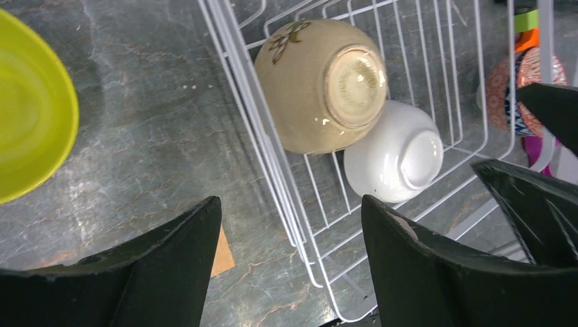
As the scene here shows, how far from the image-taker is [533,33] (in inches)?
16.98

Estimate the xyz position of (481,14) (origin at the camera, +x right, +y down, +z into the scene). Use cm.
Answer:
(25.7, -20.5, 40.0)

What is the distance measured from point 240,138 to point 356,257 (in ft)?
0.71

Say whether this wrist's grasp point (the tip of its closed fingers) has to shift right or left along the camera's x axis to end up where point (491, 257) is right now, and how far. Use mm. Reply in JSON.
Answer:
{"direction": "right", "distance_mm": 52}

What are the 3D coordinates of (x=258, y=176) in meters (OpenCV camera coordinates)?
(-0.034, 0.011, 0.290)

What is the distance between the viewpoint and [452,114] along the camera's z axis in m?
0.41

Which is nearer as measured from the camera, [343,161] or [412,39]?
[343,161]

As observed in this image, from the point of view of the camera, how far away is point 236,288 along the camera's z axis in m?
0.30

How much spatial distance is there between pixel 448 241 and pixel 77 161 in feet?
0.81

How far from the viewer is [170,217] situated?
0.847 ft

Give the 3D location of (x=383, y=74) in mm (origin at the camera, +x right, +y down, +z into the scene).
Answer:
(68, -68, 224)

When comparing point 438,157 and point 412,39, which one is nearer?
point 438,157

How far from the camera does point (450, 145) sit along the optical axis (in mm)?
420

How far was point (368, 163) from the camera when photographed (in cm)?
27.6

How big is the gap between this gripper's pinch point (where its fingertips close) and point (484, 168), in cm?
11.5

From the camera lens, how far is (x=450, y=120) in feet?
1.34

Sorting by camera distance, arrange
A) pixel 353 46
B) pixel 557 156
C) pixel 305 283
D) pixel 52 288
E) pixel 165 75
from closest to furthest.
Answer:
pixel 52 288, pixel 353 46, pixel 165 75, pixel 305 283, pixel 557 156

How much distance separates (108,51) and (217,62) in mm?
80

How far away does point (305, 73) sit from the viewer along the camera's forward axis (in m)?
0.20

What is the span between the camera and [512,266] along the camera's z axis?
6.3cm

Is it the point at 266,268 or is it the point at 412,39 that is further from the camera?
the point at 412,39

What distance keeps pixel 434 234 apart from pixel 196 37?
0.756ft

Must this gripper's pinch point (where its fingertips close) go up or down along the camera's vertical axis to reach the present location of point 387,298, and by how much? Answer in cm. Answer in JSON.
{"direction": "down", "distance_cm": 3.0}

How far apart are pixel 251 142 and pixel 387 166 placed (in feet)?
0.42

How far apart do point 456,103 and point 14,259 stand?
0.50 metres

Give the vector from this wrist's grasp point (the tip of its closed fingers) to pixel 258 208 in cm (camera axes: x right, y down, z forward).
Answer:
(-3.3, 2.5, 14.7)

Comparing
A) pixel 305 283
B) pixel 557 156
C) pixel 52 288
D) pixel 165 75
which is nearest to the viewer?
pixel 52 288
